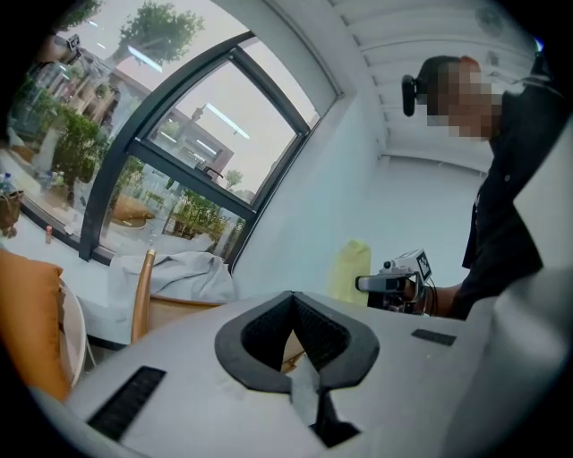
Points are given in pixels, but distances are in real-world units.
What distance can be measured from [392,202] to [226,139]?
1752 millimetres

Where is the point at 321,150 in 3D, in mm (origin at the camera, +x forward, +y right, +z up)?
(855, 233, 532)

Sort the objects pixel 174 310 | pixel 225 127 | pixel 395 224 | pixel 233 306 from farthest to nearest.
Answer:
pixel 395 224
pixel 225 127
pixel 174 310
pixel 233 306

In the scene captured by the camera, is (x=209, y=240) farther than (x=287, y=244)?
Yes

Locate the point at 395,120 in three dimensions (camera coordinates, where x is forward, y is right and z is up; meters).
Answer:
(1.168, 1.352, 1.353)

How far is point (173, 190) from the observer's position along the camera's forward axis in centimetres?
70.5

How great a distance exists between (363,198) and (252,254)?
4.685 feet

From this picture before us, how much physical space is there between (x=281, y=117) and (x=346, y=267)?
1.118 m

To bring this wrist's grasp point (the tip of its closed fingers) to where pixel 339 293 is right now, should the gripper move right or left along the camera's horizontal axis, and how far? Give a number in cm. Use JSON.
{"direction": "right", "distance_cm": 7.7}

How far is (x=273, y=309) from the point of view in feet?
0.262

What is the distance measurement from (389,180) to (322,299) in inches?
78.00

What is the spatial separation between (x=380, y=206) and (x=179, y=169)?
1.874m

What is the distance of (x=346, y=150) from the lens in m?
1.014

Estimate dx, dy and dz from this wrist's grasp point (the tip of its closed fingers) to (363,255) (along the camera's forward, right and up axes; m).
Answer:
(0.113, 0.128, 0.002)

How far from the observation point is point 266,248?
0.784 metres

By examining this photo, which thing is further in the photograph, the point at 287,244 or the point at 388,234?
the point at 388,234

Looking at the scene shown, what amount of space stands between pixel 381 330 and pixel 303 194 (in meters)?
0.816

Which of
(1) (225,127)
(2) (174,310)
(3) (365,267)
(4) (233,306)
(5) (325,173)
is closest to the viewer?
(4) (233,306)

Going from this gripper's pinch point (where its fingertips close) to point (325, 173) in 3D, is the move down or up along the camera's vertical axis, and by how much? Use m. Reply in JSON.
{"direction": "up", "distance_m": 0.438}

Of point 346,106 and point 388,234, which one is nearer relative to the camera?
point 346,106

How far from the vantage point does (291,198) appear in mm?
839

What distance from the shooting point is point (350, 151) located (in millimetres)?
1055

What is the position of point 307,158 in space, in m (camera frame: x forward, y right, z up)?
(0.907, 0.137, 0.491)

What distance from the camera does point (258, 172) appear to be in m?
0.904

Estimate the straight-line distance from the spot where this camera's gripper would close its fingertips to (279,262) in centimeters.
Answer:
76.7

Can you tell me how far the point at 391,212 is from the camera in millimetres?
1325

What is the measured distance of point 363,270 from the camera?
0.219 meters
